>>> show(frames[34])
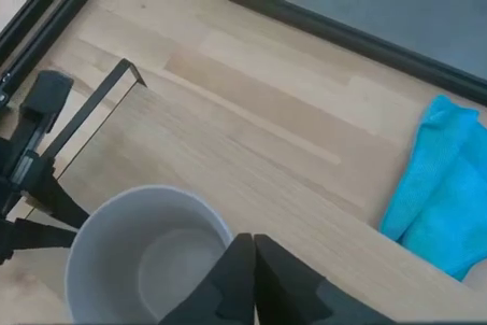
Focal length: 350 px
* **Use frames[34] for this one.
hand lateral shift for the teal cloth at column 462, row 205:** Right: 24 cm.
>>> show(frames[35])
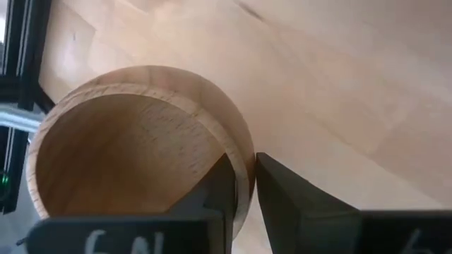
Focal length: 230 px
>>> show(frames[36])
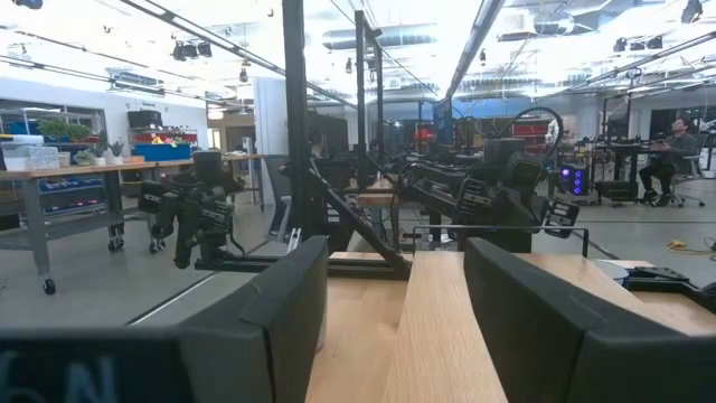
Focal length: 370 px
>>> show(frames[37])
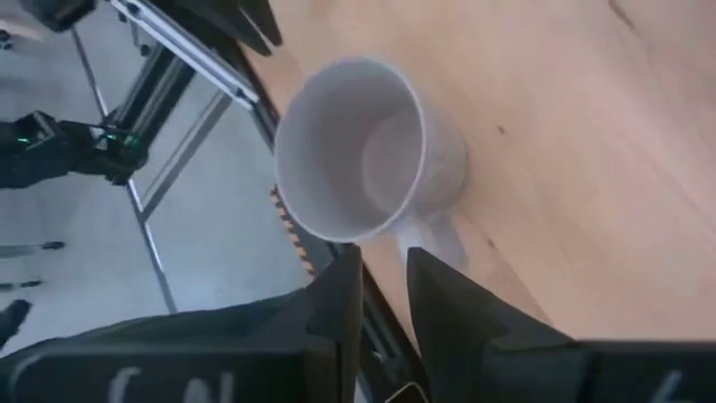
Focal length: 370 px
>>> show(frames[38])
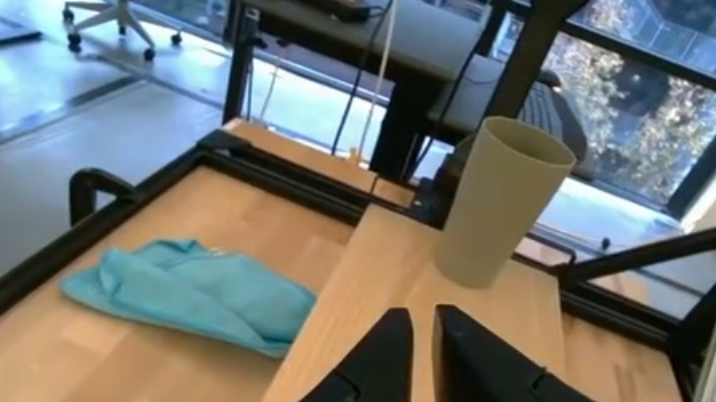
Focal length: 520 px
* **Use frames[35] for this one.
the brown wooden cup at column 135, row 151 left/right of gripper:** Left.
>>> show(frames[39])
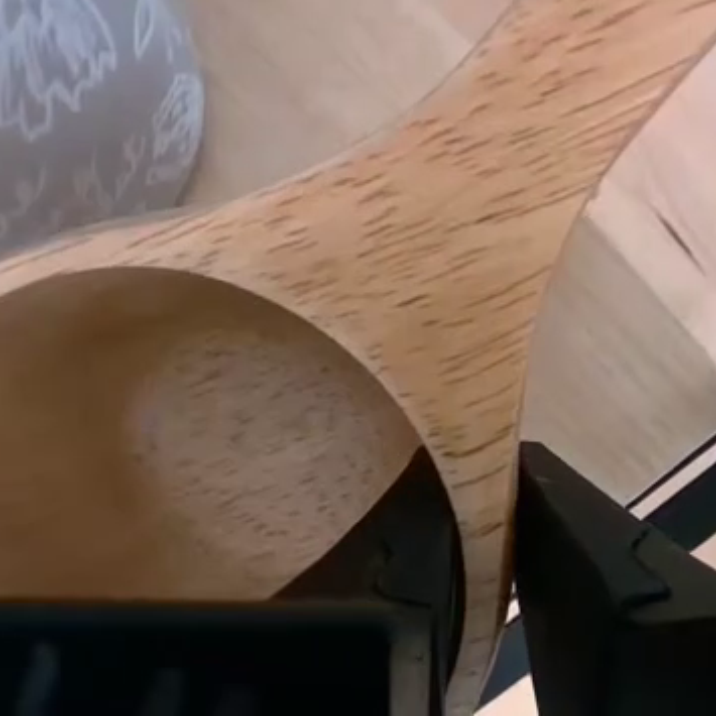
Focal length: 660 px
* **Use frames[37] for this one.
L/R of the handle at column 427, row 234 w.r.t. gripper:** Right.
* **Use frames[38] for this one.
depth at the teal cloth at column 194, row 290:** 50 cm.
